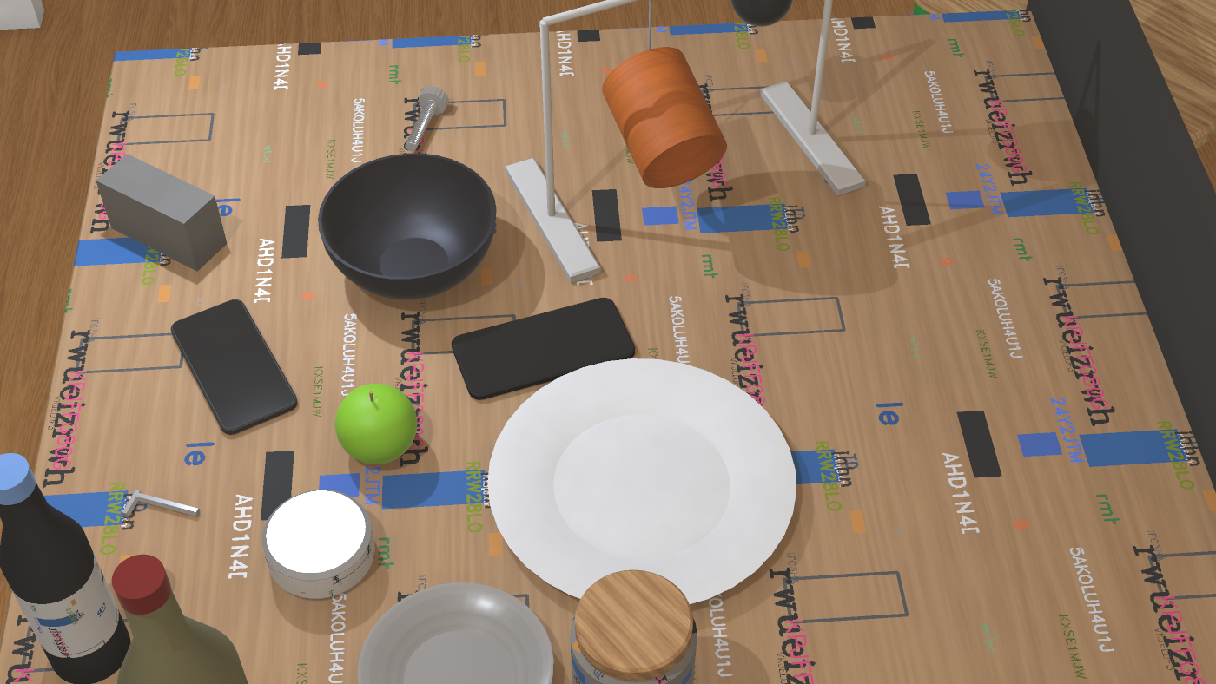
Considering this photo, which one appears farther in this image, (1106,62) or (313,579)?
(1106,62)

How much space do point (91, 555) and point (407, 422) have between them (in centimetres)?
28.1

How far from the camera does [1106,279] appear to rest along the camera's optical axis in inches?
58.68

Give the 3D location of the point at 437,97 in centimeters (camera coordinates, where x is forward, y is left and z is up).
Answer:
(161.7, 17.0, 24.3)

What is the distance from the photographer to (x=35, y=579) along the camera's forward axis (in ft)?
3.655

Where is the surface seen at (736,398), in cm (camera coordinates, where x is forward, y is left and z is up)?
(138.3, -10.9, -4.8)

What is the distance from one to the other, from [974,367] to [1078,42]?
1.285 ft

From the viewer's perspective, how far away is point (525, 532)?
1296 millimetres

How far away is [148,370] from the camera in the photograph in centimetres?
142.1

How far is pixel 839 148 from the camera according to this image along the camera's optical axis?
5.206 feet

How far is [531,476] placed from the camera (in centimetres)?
133.4

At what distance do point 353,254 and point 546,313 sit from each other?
7.48 inches

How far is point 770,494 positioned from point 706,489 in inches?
2.08

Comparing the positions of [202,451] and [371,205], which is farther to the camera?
[371,205]

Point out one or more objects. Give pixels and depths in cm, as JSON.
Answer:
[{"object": "bolt", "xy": [429, 107], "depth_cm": 161.5}, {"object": "bowl", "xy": [408, 225], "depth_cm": 152.5}]

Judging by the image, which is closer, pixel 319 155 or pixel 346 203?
pixel 346 203

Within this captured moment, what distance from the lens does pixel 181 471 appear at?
135.0cm

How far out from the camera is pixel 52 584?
44.10 inches
